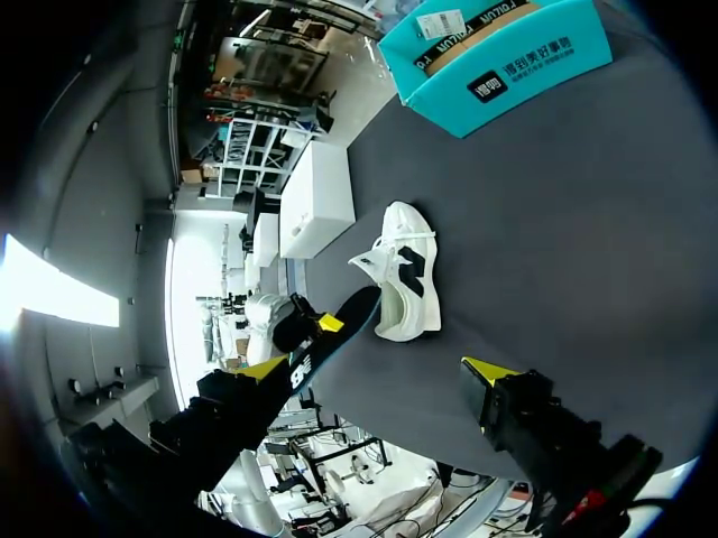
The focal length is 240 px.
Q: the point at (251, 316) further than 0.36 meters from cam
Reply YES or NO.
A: YES.
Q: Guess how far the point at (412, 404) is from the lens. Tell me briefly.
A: Approximately 0.500 meters.
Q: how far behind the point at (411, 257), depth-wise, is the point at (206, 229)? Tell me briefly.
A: The gap is 3.443 meters.
